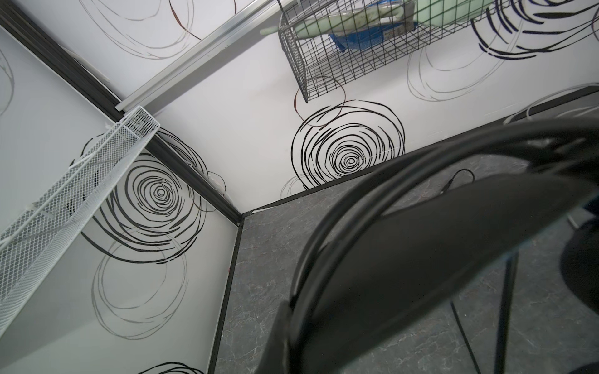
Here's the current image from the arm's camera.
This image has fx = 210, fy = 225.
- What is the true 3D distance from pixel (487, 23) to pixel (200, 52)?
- Close to 543 millimetres.
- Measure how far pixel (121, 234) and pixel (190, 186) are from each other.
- It comes to 221 millimetres.
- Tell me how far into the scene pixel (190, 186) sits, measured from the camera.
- Approximately 627 millimetres.
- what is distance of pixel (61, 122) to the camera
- It's about 396 millimetres away.
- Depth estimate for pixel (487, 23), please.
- Close to 393 millimetres.
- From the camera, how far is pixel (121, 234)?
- Around 433 millimetres.
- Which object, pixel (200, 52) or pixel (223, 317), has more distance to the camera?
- pixel (223, 317)
